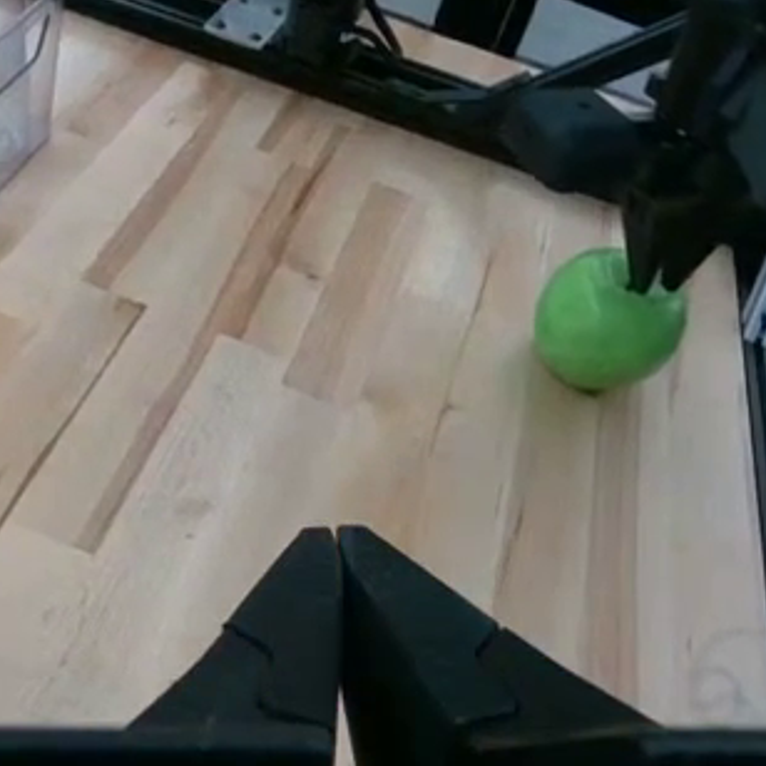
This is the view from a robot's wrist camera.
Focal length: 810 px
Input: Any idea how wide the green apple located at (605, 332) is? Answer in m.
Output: 0.076 m
